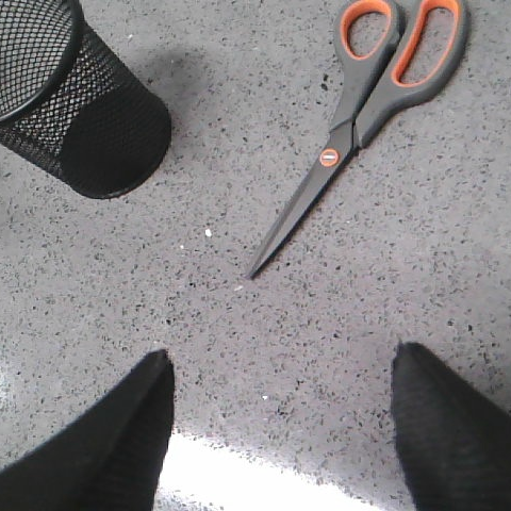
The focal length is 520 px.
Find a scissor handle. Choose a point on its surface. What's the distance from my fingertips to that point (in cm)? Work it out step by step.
Where the fingertips would meet: pixel (291, 386), depth ≈ 11.7 cm
Scissor handle: pixel (392, 96), depth ≈ 28.6 cm
Forward = object depth - fingertip depth = 28.6 - 11.7 = 16.9 cm
Right of the fingertips ≈ 5.6 cm
Down from the fingertips ≈ -11.3 cm
Total distance = √(forward² + right² + down²) = √(16.9² + 5.6² + (-11.3)²) = 21.1 cm
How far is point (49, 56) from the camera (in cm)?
30.2
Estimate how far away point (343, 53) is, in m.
0.307
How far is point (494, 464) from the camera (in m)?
0.070
